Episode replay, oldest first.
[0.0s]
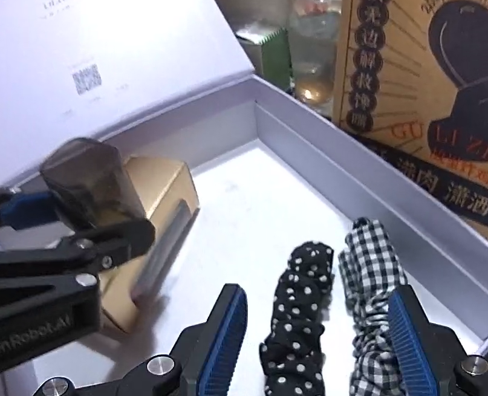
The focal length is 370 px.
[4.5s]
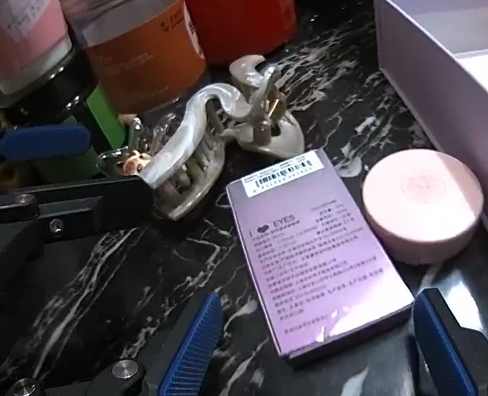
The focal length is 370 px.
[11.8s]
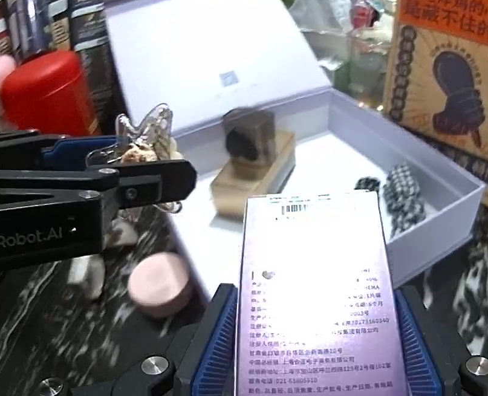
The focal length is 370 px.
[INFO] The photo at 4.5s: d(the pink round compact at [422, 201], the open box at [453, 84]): 5.4cm.
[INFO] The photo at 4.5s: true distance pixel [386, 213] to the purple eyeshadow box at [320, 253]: 3.0cm.
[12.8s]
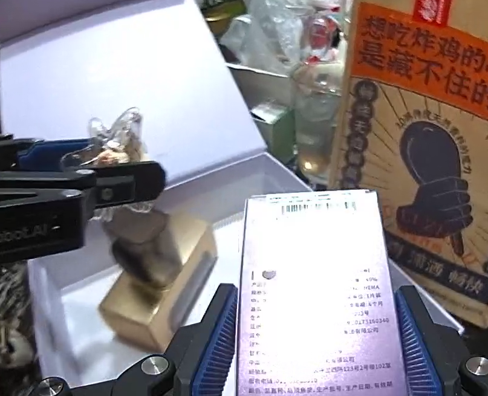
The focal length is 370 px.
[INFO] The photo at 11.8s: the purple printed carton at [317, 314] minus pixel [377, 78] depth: -34.1cm.
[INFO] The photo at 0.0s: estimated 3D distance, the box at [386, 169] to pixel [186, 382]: 13.7cm.
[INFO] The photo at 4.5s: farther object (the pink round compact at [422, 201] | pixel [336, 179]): Pixel [336, 179].
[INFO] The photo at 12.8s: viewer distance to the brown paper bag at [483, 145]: 17.0cm.
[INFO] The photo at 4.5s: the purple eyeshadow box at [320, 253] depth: 13.7cm.
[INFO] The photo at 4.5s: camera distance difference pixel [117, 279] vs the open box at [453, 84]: 4.5cm.
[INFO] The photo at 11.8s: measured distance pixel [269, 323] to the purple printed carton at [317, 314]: 1.5cm.
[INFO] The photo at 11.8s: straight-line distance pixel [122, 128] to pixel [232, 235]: 16.4cm.
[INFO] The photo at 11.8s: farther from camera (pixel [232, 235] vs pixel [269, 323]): Pixel [232, 235].
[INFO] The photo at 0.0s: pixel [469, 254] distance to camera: 13.9cm.
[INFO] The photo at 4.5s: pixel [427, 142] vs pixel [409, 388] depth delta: 7.1cm.
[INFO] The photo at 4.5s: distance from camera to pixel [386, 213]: 13.4cm.
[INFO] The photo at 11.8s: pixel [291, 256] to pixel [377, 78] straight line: 40.2cm.
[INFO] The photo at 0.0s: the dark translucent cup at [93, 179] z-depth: 15.3cm.
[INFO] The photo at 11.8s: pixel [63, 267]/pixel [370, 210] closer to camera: Pixel [370, 210].
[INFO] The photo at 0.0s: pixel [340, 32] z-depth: 16.7cm.
